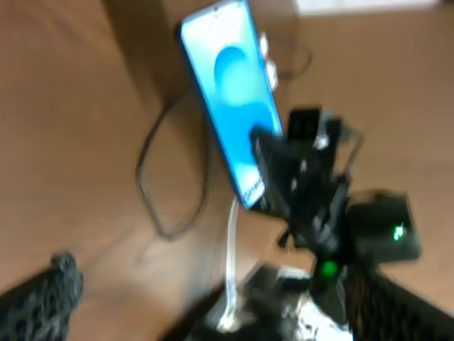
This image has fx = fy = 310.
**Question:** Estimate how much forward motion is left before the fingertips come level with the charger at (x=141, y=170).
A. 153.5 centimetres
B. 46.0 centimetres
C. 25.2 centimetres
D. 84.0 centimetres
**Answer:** C

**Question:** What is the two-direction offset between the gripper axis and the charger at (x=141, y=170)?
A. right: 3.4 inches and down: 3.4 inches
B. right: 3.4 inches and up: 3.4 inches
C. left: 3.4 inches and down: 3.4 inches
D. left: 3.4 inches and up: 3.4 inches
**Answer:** C

